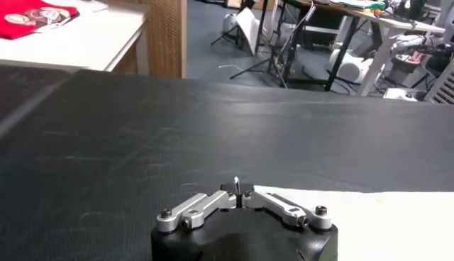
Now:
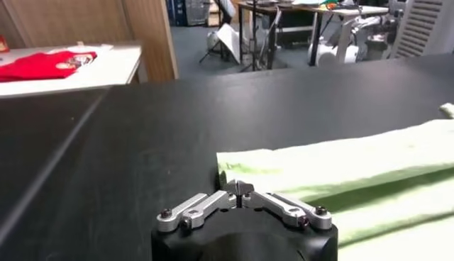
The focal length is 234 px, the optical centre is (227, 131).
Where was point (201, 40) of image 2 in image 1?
[217, 20]
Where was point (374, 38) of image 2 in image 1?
[402, 58]
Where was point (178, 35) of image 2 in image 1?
[193, 10]
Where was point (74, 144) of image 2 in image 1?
out of view
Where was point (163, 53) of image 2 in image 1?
[172, 29]
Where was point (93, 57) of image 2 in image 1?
[72, 15]
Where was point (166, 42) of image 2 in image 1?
[179, 15]
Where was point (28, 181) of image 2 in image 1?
out of view
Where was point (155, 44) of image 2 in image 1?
[165, 16]
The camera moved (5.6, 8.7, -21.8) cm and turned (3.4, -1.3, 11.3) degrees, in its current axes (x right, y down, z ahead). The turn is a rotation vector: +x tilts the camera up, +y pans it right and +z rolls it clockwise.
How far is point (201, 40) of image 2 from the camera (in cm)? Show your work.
Same point in image 1: (217, 20)
Lens distortion: small
With the camera's turn undone = (217, 20) rotated by (-3.4, 1.3, -11.3) degrees = (203, 40)
Shift in x = 203 - 201 = 2 px, too small to triangulate
Depth ≈ 453.4 cm
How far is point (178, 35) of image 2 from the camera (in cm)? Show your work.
Same point in image 1: (193, 10)
Lens distortion: small
With the camera's turn undone = (193, 10) rotated by (-3.4, 1.3, -11.3) degrees = (178, 36)
Shift in y = 36 - 35 = 1 px, too small to triangulate
Depth ≈ 498.9 cm
